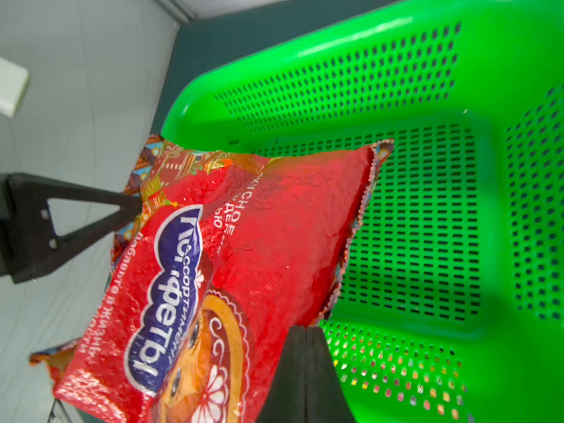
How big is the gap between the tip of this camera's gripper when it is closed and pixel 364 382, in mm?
142

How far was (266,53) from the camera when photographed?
23.0 centimetres

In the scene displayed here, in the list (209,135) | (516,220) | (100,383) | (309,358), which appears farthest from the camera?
(209,135)

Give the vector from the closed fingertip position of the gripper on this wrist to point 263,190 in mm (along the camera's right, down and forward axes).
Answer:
(-16, -60, 36)

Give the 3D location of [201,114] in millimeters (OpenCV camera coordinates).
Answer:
(-96, -109, 290)

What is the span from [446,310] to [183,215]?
0.230m

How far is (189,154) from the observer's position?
0.200 metres

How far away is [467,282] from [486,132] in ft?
0.420

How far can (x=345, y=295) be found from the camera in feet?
0.808

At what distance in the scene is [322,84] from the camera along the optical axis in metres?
0.237

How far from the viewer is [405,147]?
0.242 meters

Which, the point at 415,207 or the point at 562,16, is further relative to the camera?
the point at 415,207

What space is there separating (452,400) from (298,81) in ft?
0.930

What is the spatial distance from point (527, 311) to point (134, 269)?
0.279 metres

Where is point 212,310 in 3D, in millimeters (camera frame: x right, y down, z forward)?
(-31, 41, 109)

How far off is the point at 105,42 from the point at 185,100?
27.8 centimetres

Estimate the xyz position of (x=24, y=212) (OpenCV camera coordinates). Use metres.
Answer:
(-0.170, 0.000, 0.166)

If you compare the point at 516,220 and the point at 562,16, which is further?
the point at 516,220

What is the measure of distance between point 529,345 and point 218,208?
0.748 ft

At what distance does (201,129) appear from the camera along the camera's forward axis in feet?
0.985

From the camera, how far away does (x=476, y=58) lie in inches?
6.99

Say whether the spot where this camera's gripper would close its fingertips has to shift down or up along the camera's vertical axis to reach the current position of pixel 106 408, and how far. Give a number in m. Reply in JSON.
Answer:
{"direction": "down", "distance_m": 0.057}

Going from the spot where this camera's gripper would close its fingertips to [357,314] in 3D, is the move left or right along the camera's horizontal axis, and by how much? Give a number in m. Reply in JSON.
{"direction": "right", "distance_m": 0.072}

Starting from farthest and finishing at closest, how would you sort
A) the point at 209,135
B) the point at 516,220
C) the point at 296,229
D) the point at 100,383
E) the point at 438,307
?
the point at 209,135, the point at 438,307, the point at 516,220, the point at 100,383, the point at 296,229

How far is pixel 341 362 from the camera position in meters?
0.211

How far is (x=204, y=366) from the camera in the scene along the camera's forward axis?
0.102 metres

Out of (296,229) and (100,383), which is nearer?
(296,229)
